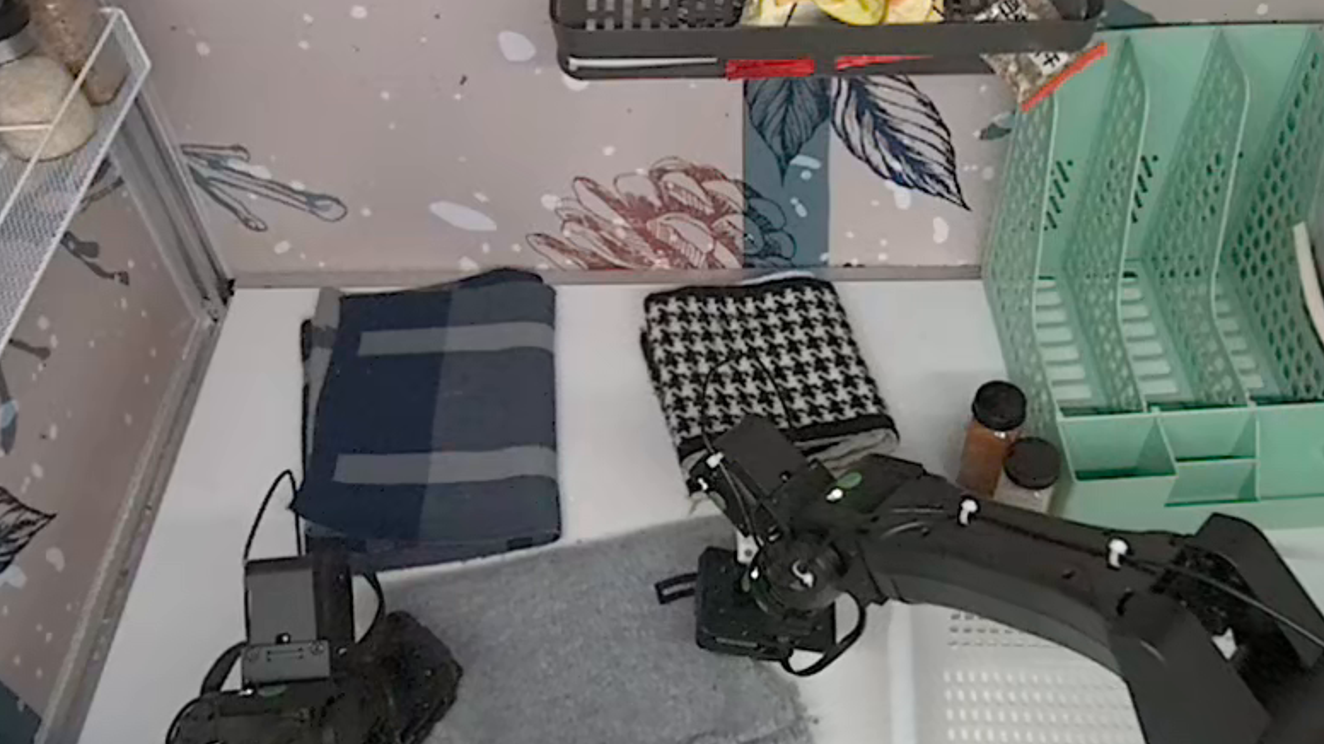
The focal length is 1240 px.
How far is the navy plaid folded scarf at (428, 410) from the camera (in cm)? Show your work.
Physical size ≈ 23.2 cm
Endpoints: (299, 410), (557, 410)
Apparent size = 557 − 299 = 258 px
Distance from the camera = focal length × physical size ÷ apparent size = 1240 × 23.2 ÷ 258 = 111.5 cm
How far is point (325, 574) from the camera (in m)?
0.743
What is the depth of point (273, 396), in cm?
114.2
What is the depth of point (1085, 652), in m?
0.597
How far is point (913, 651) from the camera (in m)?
0.860
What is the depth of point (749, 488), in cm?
78.8
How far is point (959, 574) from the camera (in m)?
0.650
